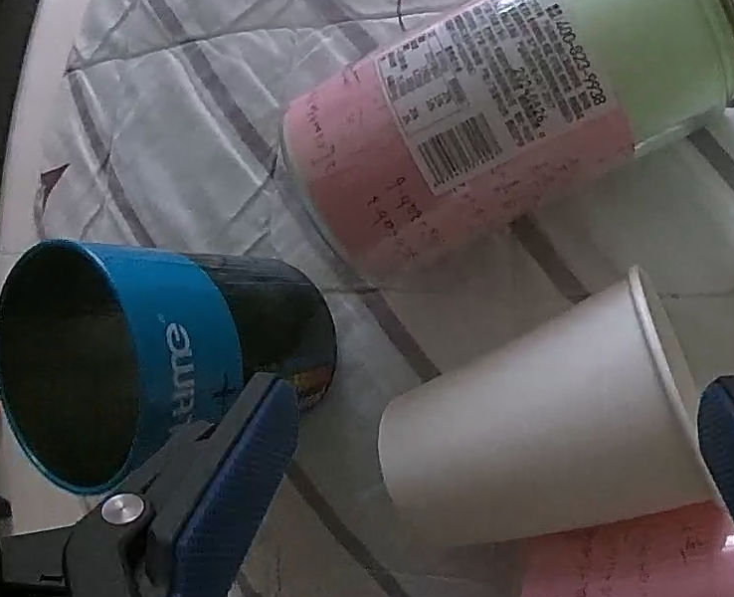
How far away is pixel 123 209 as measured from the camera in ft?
0.886

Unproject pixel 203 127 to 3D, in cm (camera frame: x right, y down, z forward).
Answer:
(-7.3, -7.1, 25.3)

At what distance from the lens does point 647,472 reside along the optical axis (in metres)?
0.132

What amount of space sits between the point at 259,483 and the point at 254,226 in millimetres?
156

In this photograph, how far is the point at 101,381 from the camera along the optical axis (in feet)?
0.560

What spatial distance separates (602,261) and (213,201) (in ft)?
0.514

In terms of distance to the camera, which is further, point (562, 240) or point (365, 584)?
point (365, 584)

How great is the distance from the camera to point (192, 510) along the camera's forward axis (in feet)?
0.275

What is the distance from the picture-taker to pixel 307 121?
0.167 m

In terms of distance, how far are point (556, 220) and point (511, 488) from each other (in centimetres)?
9.4

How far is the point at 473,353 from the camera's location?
211 millimetres

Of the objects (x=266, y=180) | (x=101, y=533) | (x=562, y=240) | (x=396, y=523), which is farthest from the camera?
(x=266, y=180)

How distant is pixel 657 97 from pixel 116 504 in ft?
0.501

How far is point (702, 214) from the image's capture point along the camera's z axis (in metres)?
0.181

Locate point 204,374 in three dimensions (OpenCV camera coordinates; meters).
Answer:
(-0.042, 0.020, 0.153)

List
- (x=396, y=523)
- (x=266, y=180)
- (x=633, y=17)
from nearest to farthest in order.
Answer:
(x=633, y=17)
(x=396, y=523)
(x=266, y=180)

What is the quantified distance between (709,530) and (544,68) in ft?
0.434

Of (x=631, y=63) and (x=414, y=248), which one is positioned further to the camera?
(x=414, y=248)

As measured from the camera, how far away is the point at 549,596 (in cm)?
15.6

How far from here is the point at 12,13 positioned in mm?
1274

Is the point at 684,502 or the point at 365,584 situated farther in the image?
the point at 365,584

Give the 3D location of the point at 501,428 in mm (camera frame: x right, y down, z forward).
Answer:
(34, 34, 153)
